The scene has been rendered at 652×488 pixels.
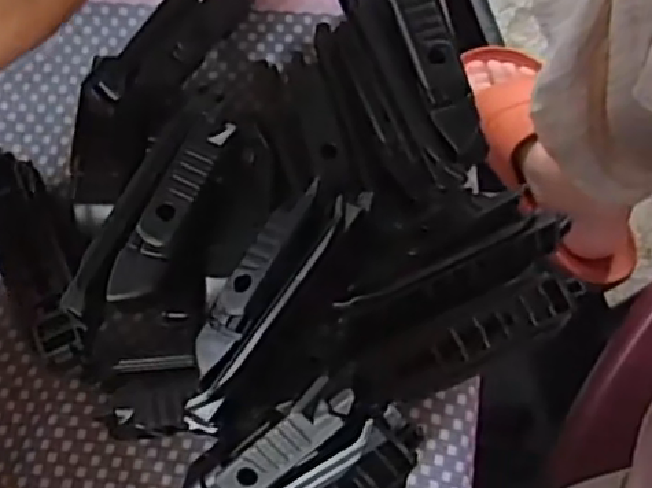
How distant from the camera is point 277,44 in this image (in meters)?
0.299

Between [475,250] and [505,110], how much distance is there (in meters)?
0.521

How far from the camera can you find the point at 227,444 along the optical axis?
0.234 meters

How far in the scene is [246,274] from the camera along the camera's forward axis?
0.235 m

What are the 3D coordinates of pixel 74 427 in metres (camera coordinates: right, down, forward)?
(-0.079, 0.058, 0.260)

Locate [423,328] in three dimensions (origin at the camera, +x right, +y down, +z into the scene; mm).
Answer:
(29, 25, 248)

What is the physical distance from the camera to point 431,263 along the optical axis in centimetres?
24.8

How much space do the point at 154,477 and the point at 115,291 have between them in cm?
6.5

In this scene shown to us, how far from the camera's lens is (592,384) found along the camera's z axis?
0.637m

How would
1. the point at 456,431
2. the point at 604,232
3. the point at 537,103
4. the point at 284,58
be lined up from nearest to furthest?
the point at 456,431, the point at 284,58, the point at 537,103, the point at 604,232

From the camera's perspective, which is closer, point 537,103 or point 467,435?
point 467,435

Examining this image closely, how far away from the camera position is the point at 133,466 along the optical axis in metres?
0.259

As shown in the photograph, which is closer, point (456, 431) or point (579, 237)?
point (456, 431)

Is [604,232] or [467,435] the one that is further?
[604,232]

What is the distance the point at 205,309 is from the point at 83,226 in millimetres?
49

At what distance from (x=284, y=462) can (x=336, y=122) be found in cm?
10.9

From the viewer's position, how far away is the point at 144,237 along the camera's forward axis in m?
0.236

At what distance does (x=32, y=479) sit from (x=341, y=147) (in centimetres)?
14.2

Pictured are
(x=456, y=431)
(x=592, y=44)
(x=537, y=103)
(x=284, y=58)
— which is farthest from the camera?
(x=537, y=103)

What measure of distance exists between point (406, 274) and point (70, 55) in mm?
149

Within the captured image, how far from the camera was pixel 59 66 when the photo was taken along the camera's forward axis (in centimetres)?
29.8

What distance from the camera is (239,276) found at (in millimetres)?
235

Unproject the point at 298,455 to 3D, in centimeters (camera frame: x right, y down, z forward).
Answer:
(-0.7, 5.7, 22.1)
